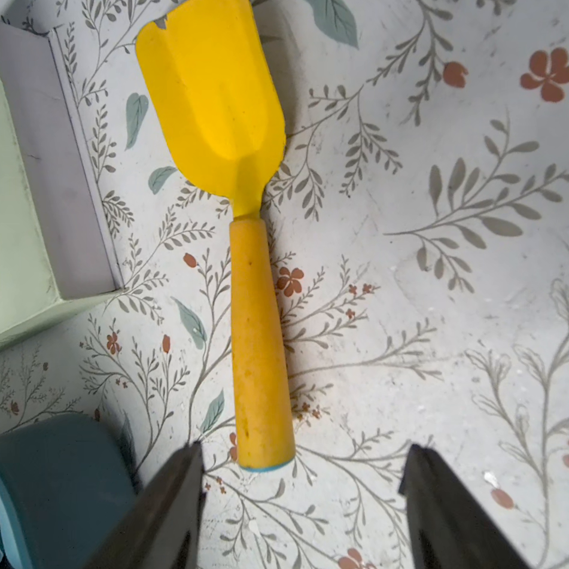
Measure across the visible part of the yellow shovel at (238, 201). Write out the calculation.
Physical span ~ 18.0 cm
Endpoints: (188, 0), (290, 407)
Apparent span = sqrt((290 - 188)**2 + (407 - 0)**2) = 420 px
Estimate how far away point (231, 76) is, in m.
0.188
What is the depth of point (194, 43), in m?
0.192
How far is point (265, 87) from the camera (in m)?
0.174
